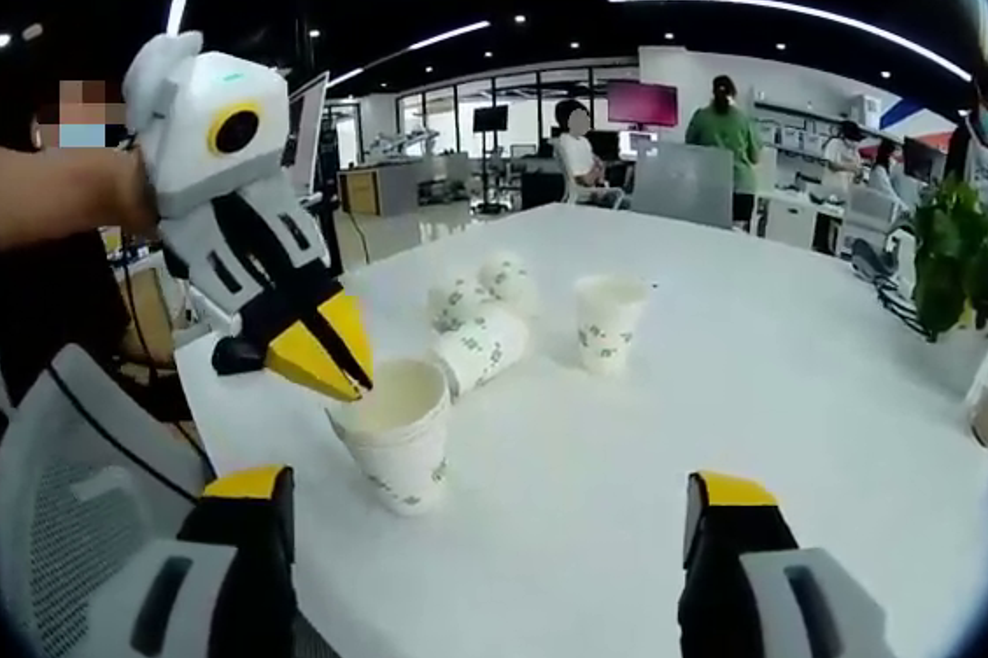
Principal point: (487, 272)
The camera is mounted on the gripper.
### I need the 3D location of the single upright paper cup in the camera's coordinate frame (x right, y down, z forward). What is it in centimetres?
[10.9, 2.5, 33.0]

